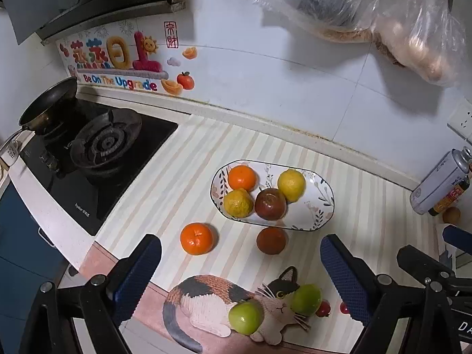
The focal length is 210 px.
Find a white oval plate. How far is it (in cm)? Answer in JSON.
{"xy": [313, 210], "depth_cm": 44.3}
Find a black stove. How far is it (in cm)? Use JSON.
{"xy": [85, 159], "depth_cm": 47.9}
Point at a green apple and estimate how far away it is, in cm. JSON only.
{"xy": [246, 316], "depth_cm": 28.4}
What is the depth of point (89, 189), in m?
0.455
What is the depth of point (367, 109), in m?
0.402
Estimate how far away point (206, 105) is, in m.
0.592
